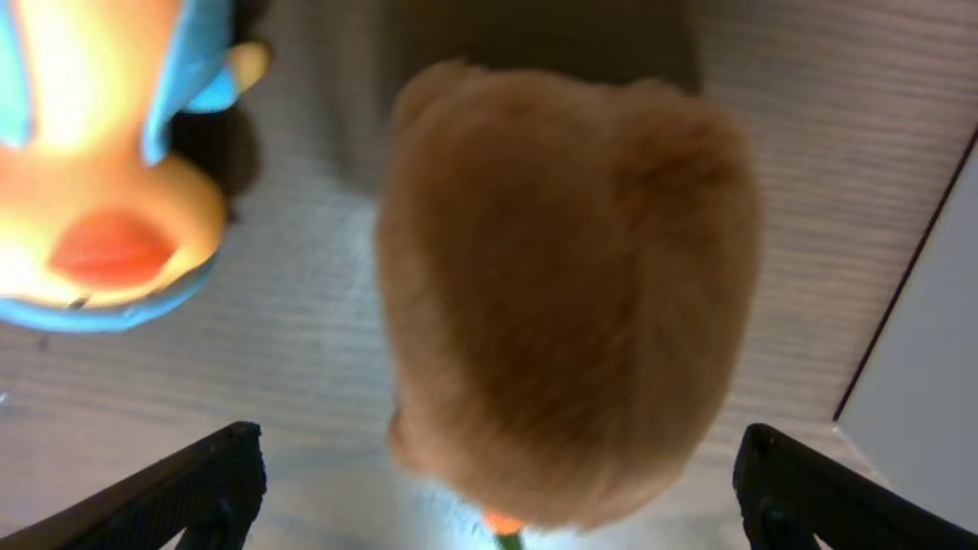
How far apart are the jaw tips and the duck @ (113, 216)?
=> 9.2cm
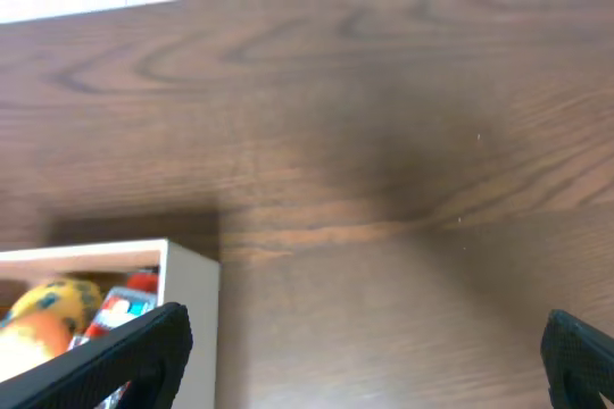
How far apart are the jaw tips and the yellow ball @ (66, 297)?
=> 29.9cm
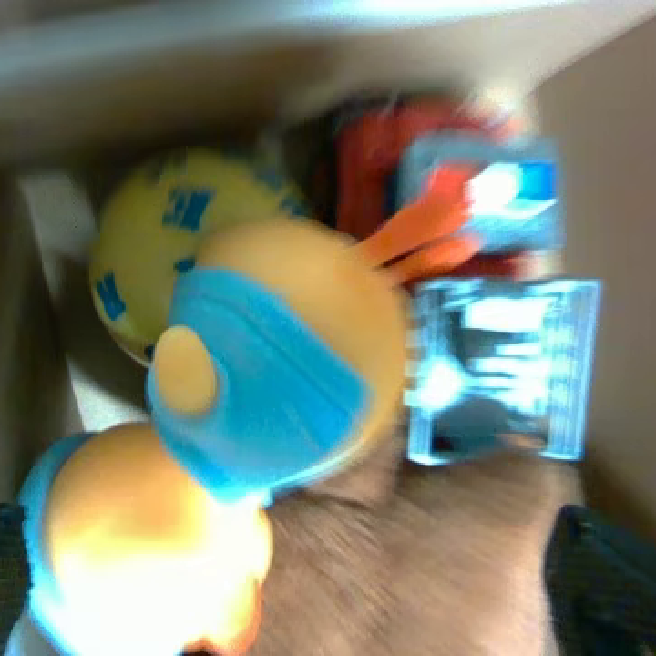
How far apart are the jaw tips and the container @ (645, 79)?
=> 15.2cm
